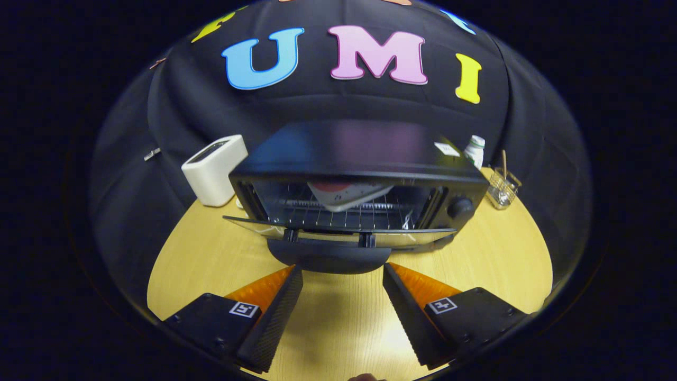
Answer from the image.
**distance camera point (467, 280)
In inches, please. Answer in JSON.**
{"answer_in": 8.4}

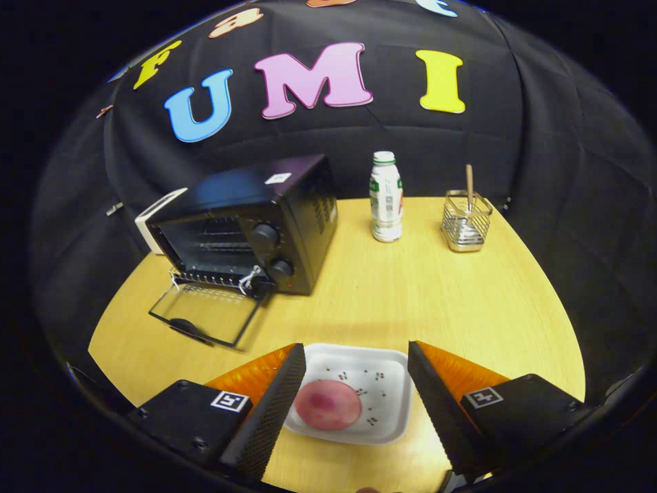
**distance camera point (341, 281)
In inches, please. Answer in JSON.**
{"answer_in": 15.1}

